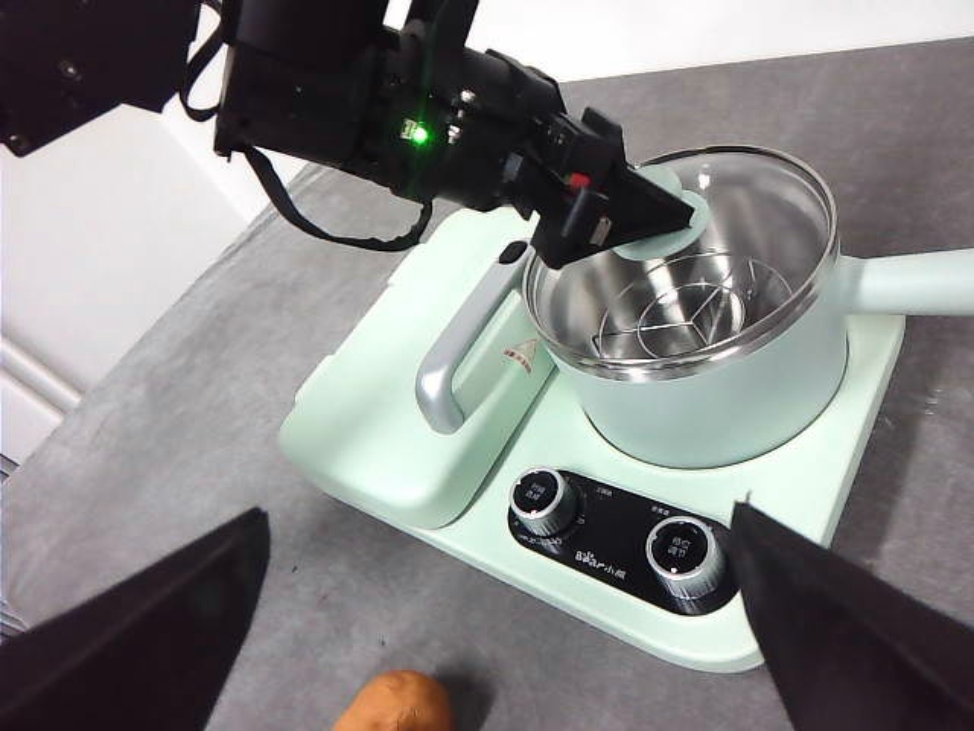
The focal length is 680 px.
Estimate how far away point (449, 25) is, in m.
0.26
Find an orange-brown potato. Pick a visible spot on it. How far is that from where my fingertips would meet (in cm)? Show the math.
Where the fingertips would meet: at (504, 528), depth: about 12.3 cm
Orange-brown potato: at (401, 699), depth: about 36.7 cm
Forward = object depth - fingertip depth = 36.7 - 12.3 = 24.4 cm
Right of the fingertips: about -5.3 cm
Down from the fingertips: about 15.0 cm
Straight-line distance = sqrt(forward^2 + right^2 + down^2) = sqrt(24.4^2 + (-5.3)^2 + 15.0^2) = 29.1 cm
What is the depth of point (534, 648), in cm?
39.7
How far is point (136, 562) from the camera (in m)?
0.60
